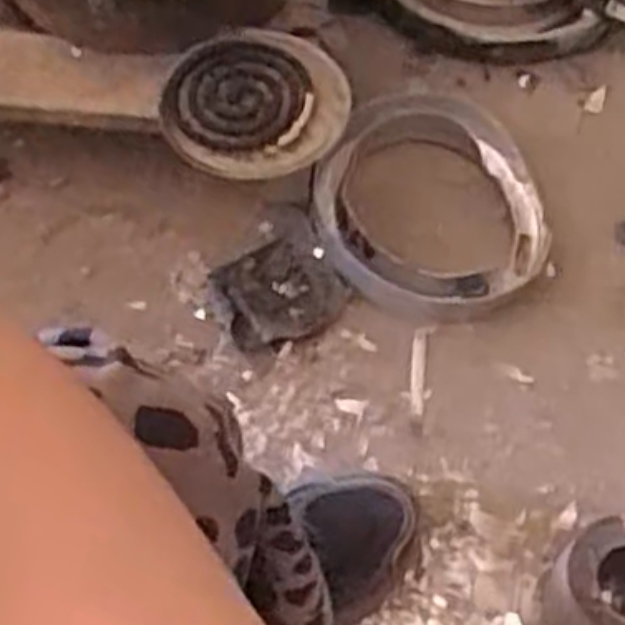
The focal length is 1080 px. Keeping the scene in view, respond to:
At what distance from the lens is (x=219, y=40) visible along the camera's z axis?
0.827 metres

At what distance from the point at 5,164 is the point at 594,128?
0.527 meters

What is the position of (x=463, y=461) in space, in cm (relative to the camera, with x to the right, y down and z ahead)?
(11.4, 11.2, 83.3)

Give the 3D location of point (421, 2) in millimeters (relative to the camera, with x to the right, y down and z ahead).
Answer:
(102, -288, 986)

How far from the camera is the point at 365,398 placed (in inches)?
33.82

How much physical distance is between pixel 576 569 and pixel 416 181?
1.185 ft

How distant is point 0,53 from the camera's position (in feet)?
2.695

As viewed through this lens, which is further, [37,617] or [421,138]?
[421,138]

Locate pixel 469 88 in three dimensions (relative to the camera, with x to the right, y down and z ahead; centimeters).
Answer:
(14.9, -21.2, 101.1)

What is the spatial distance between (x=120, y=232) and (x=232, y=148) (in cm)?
17.3

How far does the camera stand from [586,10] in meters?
0.979

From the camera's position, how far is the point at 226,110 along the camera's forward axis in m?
0.826

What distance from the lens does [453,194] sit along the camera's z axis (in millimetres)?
943

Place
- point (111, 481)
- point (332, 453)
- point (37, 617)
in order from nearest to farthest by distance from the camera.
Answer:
point (37, 617)
point (111, 481)
point (332, 453)

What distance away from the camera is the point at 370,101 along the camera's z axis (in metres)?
0.926

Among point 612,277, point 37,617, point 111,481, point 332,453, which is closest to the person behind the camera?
point 37,617

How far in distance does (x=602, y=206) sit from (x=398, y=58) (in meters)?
0.227

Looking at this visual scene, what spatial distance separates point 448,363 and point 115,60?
35.5cm

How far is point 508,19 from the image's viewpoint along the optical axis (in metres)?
0.991

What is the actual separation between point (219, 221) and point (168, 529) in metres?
0.662

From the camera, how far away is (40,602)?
0.252m

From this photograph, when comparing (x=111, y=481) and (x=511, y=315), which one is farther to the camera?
(x=511, y=315)
